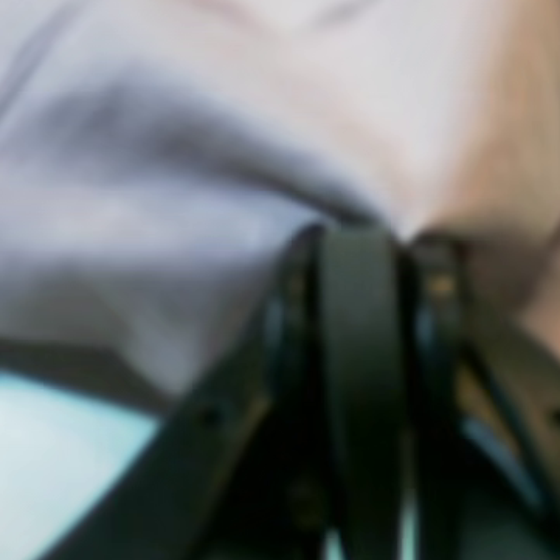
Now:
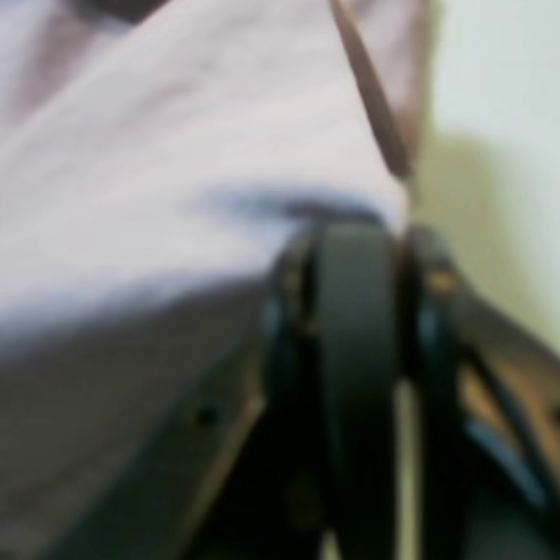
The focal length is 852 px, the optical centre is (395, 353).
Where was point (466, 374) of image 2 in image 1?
on the gripper
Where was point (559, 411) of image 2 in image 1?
on the gripper
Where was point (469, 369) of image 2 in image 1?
on the gripper
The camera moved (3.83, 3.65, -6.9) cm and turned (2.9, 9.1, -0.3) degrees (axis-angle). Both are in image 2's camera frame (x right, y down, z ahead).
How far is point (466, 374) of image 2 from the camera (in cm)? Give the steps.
Same point in image 1: it moves with the camera, so can't triangulate
Depth ≈ 9.1 cm
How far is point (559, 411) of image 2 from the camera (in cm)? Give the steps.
Same point in image 1: it moves with the camera, so can't triangulate
Depth ≈ 8.3 cm
